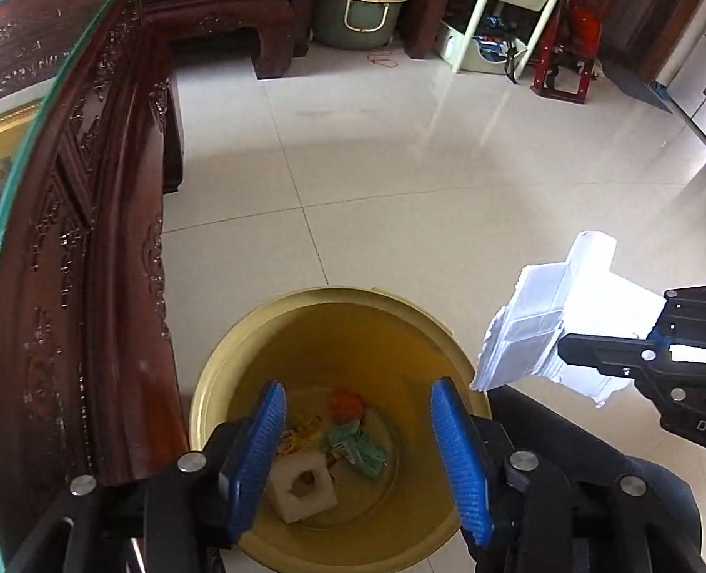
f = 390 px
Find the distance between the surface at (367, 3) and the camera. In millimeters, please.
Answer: 1015
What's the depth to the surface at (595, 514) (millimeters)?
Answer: 59
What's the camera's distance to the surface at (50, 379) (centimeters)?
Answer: 14.8
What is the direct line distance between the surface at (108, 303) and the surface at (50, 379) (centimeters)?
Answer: 10.0
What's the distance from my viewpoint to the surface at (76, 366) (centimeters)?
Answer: 18.8
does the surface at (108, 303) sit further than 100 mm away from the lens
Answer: Yes
